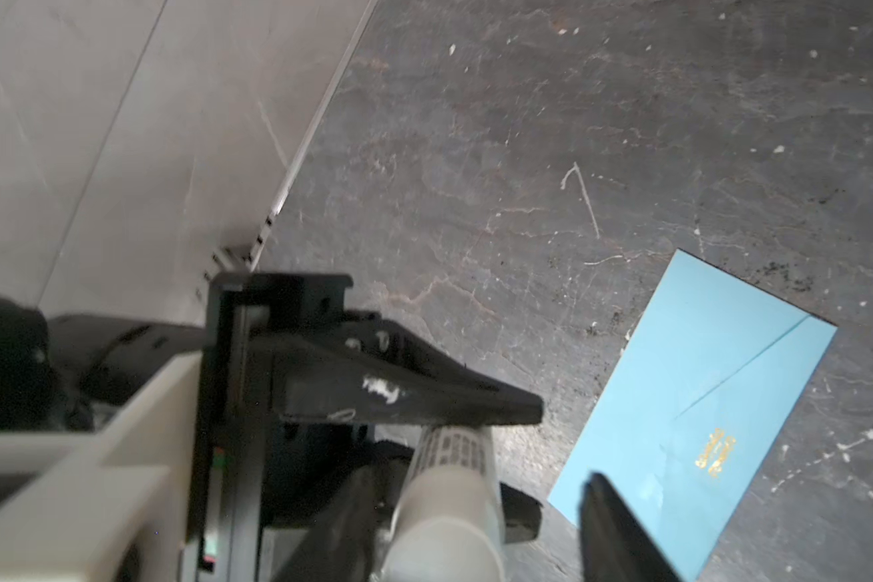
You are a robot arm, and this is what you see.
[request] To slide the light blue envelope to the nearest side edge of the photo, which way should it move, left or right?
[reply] right
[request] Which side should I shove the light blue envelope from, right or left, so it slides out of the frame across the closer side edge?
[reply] left
